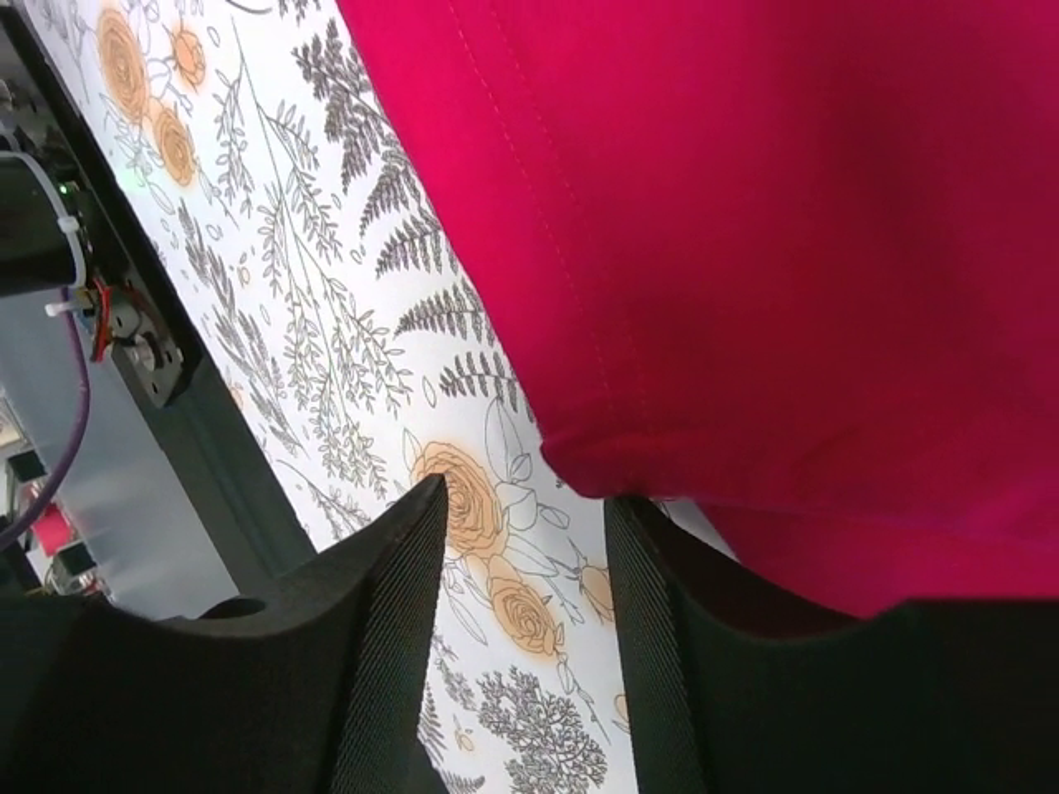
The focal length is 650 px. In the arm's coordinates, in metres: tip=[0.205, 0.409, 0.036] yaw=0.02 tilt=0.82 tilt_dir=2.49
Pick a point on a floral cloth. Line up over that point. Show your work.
Floral cloth: at (237, 119)
Spot straight below the gripper: (576, 456)
Error right in the image ~ -0.136 m
Error up in the image ~ 0.080 m
Image right, in the arm's axes = (cos(yaw), sin(yaw)) = (cos(0.02), sin(0.02)) = (1.000, 0.020)
Image up, in the arm's axes = (-sin(yaw), cos(yaw)) = (-0.020, 1.000)
Move = error right * image right + error up * image up = -0.136 * (1.000, 0.020) + 0.080 * (-0.020, 1.000) = (-0.138, 0.077) m
Target = tip + move = (0.205, 0.409) + (-0.138, 0.077) = (0.067, 0.486) m
Length of the move = sqrt((-0.138)**2 + 0.077**2) = 0.158 m
Lined up before moving (within 0.02 m)? 0.158 >= 0.02, so no
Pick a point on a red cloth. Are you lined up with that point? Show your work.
Red cloth: at (752, 230)
Spot straight below the gripper: (576, 456)
Error right in the image ~ 0.046 m
Error up in the image ~ 0.062 m
Image right, in the arm's axes = (cos(yaw), sin(yaw)) = (cos(0.02), sin(0.02)) = (1.000, 0.020)
Image up, in the arm's axes = (-sin(yaw), cos(yaw)) = (-0.020, 1.000)
Move = error right * image right + error up * image up = 0.046 * (1.000, 0.020) + 0.062 * (-0.020, 1.000) = (0.045, 0.063) m
Target = tip + move = (0.205, 0.409) + (0.045, 0.063) = (0.250, 0.472) m
Length of the move = sqrt(0.045**2 + 0.063**2) = 0.077 m
Lined up (within 0.02 m)? 0.077 >= 0.02, so no
